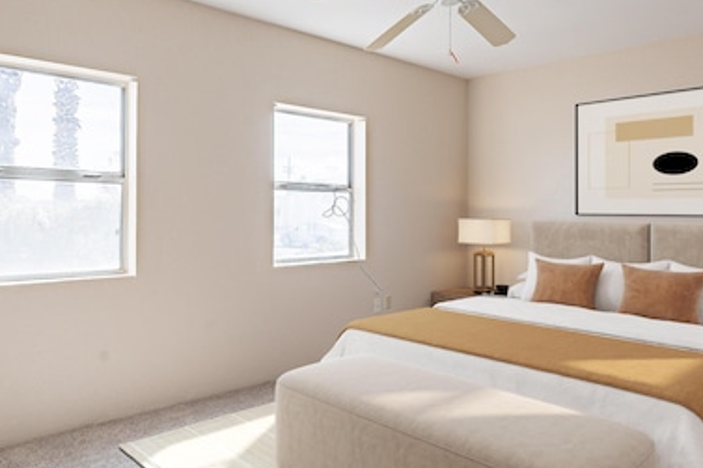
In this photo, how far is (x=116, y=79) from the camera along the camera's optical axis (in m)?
3.37

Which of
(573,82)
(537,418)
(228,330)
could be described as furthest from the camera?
(573,82)

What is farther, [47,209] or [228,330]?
[228,330]

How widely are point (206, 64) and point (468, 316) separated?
92.3 inches

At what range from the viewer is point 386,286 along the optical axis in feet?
16.2

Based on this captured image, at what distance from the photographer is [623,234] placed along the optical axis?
4.35 metres

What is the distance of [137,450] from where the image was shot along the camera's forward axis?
298 centimetres

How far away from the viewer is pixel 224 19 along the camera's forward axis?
3765 millimetres

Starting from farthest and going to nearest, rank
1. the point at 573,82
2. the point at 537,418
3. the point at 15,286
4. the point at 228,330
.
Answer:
the point at 573,82
the point at 228,330
the point at 15,286
the point at 537,418

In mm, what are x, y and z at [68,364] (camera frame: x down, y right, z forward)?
(722, -1580, 3216)

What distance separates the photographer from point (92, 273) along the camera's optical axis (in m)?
3.42

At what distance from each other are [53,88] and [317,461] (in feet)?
8.24

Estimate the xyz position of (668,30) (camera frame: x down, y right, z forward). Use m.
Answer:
(-1.49, 2.32, 4.00)

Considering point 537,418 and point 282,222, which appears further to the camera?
point 282,222

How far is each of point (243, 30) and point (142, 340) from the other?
216 cm

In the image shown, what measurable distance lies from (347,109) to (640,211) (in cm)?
248

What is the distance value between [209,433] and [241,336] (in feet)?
2.91

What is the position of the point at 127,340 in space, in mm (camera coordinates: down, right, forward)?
(629, -1338, 3435)

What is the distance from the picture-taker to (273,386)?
402cm

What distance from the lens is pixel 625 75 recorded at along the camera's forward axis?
4450mm

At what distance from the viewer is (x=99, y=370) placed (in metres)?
3.33

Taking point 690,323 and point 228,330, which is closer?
point 690,323

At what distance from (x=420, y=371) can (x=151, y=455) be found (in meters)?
1.45
